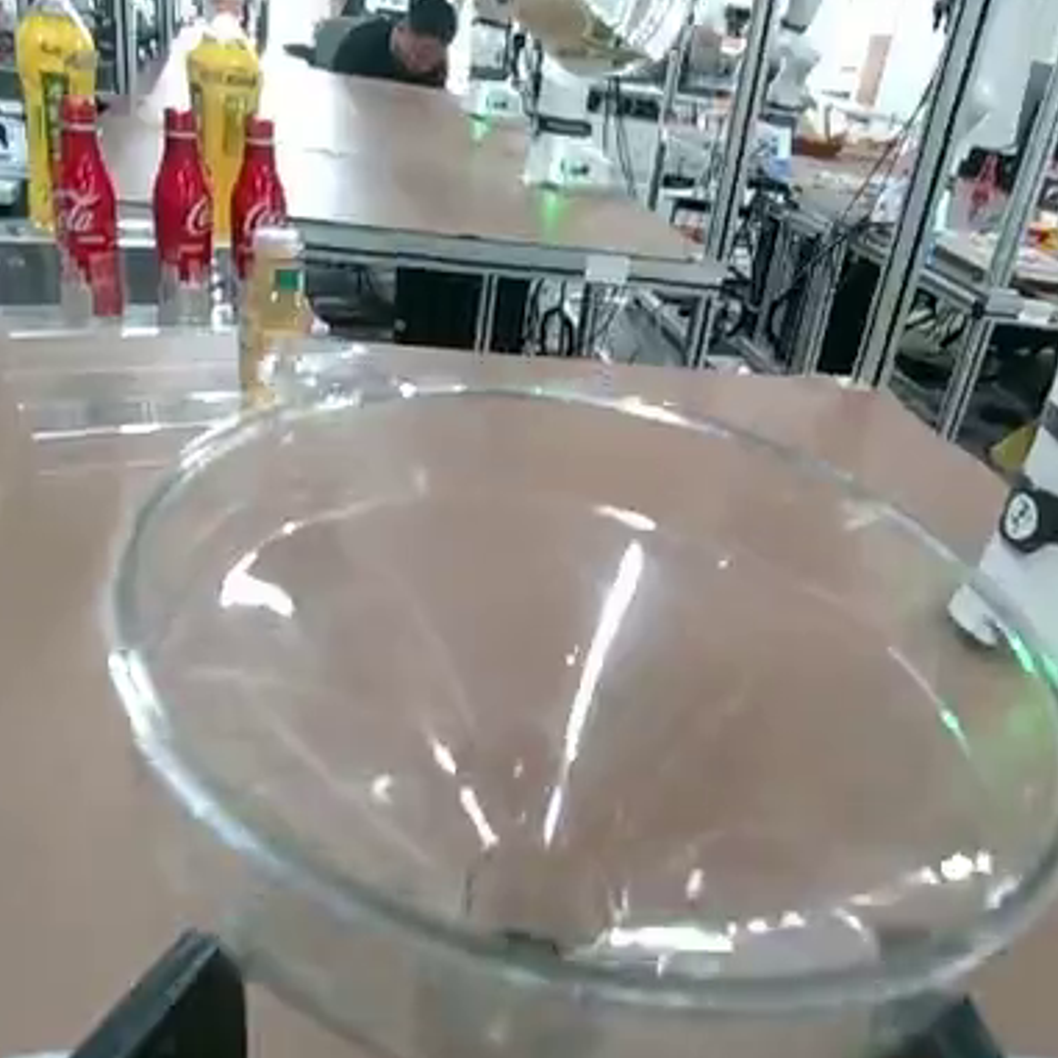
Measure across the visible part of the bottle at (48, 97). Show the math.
Real size ≈ 5.6 cm
Edge pixels: (23, 97), (93, 97)
Apparent size = 93 - 23 = 70 px
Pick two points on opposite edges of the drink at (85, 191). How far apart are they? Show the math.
Real size ≈ 18.0 cm
Edge pixels: (80, 97), (92, 314)
Apparent size = sqrt((92 - 80)^2 + (314 - 97)^2) = 217 px
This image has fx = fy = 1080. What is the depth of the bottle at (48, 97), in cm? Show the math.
Depth = focal length * real size / apparent size = 1080 * 5.6 / 70 = 86.4 cm
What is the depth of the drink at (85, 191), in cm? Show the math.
Depth = focal length * real size / apparent size = 1080 * 18.0 / 217 = 89.6 cm
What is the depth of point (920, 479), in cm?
120.9
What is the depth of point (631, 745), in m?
0.18
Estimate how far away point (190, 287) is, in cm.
100.3
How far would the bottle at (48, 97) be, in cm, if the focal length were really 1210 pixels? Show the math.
Depth = focal length * real size / apparent size = 1210 * 5.6 / 70 = 96.8 cm
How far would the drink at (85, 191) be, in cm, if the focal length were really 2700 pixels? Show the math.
Depth = focal length * real size / apparent size = 2700 * 18.0 / 217 = 224.0 cm
